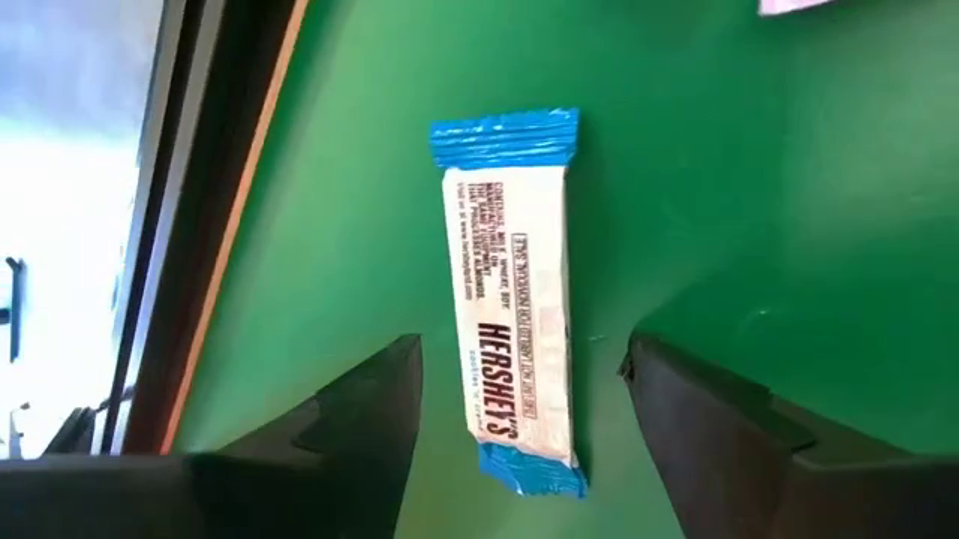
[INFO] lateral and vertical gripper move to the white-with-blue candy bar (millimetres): left by 6, up by 13
